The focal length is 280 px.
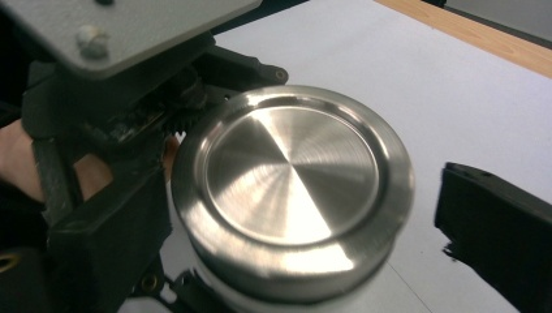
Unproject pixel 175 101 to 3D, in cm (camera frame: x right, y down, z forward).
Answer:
(-3.9, -2.1, 10.9)

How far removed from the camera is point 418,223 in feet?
0.753

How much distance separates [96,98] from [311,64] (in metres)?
0.326

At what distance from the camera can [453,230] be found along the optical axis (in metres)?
0.088

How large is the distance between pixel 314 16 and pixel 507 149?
334 millimetres

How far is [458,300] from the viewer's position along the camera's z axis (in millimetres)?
193

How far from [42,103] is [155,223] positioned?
0.058 metres

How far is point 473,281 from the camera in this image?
0.653 ft

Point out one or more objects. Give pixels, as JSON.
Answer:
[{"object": "lid", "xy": [293, 189]}]

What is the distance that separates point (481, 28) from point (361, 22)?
0.185 m

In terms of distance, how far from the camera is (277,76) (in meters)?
0.144

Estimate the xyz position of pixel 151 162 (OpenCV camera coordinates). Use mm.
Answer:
(-46, 2, 104)

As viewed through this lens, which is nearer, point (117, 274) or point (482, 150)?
point (117, 274)

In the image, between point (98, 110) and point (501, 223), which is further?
point (98, 110)

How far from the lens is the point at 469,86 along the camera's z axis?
1.085 feet

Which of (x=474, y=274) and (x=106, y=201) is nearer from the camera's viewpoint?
(x=106, y=201)

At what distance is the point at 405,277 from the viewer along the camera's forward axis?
20.5cm

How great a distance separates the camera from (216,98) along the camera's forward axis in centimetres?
12.5
